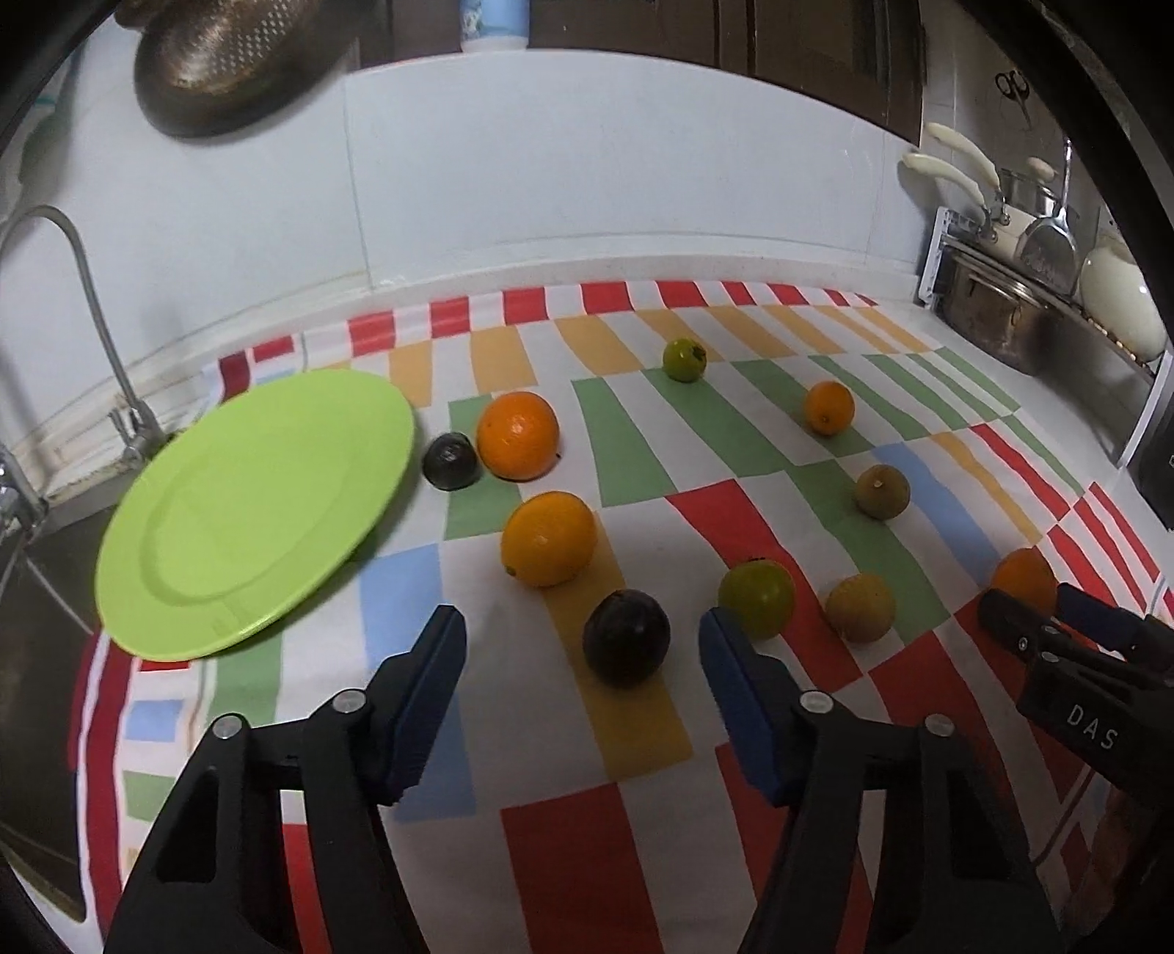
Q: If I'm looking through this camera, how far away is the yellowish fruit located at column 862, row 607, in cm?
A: Close to 13.4 centimeters.
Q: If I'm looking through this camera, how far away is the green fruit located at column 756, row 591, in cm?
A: Close to 13.9 centimeters.
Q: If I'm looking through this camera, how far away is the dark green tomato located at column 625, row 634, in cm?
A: Close to 12.9 centimeters.
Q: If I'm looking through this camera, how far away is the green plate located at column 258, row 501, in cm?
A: Close to 19.8 centimeters.
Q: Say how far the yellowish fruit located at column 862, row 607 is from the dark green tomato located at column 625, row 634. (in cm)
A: They're about 8.7 centimeters apart.
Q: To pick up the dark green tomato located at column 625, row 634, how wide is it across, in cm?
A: It's about 2.9 centimeters across.
